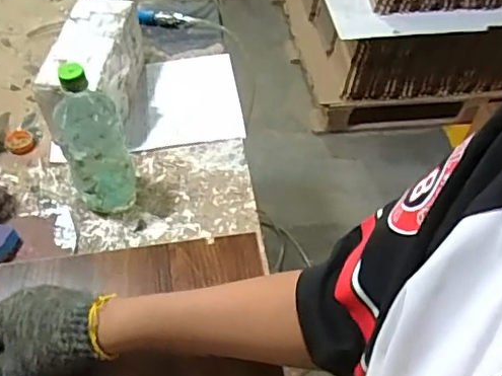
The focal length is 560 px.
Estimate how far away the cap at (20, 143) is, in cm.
85.8
